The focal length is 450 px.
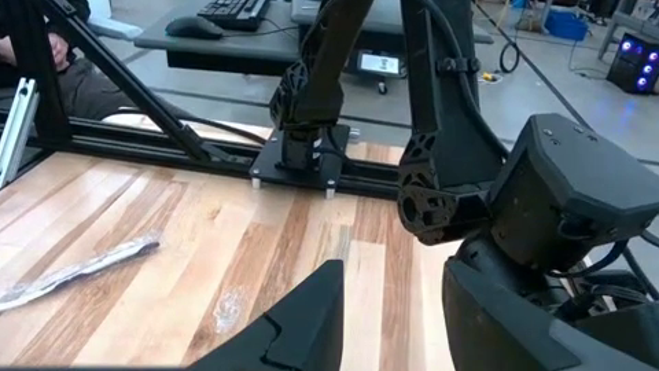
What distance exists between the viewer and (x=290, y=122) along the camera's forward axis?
1.986 ft

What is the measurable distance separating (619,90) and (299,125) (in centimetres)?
458.3

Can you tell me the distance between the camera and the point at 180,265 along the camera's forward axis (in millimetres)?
494

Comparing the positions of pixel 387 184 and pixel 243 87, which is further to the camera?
pixel 243 87

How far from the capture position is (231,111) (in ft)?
9.598

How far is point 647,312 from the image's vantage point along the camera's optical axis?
18.5 centimetres

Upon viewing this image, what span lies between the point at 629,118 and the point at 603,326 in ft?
13.377

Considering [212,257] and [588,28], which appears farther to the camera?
[588,28]

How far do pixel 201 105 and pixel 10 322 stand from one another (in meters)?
2.683

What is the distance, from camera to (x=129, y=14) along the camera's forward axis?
12.304 ft

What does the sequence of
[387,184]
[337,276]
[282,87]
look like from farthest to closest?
1. [387,184]
2. [282,87]
3. [337,276]

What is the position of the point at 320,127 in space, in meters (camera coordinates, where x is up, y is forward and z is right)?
(0.080, 0.621, -0.012)

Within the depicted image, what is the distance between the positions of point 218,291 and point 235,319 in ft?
0.137

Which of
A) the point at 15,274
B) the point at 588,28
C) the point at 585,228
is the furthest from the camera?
the point at 588,28

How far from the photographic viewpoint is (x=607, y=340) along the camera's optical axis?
0.663 feet

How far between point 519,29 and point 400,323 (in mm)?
6061

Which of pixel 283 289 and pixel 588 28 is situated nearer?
pixel 283 289

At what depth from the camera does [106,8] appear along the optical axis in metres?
3.817

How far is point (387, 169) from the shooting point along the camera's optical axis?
0.683m

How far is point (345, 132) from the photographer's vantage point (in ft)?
2.511

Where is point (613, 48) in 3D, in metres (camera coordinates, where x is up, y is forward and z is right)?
(1.577, 5.007, 3.270)

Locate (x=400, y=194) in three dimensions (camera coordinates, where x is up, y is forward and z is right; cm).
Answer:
(-0.7, 32.5, 5.2)

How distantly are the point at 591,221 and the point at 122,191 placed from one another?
56.3 centimetres
